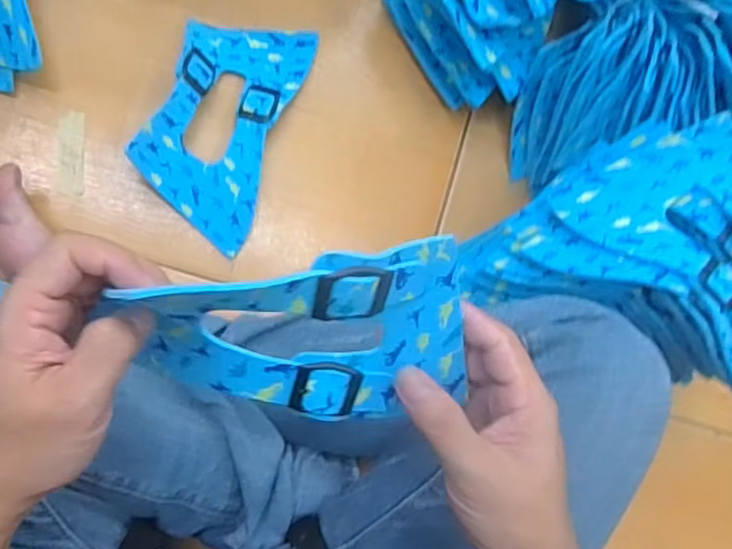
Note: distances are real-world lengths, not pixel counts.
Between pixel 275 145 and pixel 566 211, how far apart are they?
0.248 m

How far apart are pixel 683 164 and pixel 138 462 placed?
1.389 ft

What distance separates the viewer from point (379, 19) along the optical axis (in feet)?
2.003

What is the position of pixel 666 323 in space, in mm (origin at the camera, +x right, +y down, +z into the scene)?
(214, 37, 506)

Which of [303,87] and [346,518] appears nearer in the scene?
[346,518]

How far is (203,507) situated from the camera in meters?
0.444

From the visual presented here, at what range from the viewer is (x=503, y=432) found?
1.048 feet

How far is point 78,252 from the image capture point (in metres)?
0.264

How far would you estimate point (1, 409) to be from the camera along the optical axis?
249 mm

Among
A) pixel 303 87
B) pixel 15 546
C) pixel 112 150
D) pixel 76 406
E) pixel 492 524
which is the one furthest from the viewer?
pixel 303 87

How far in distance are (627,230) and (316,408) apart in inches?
11.31

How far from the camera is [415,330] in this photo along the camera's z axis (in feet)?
1.042

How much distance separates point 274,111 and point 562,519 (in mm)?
383

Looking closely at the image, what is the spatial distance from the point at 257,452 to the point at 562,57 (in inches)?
15.37

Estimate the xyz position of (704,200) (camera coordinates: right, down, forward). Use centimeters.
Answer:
(23.6, -5.0, 50.5)

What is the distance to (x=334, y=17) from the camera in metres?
0.607

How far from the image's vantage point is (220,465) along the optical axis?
0.450 meters

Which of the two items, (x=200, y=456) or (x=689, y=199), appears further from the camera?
(x=689, y=199)

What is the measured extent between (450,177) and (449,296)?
0.320m

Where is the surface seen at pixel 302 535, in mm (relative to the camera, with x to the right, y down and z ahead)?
(-43, 176, 438)

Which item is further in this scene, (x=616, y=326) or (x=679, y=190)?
(x=679, y=190)

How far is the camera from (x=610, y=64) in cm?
55.0

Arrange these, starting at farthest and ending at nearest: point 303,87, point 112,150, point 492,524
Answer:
point 303,87
point 112,150
point 492,524
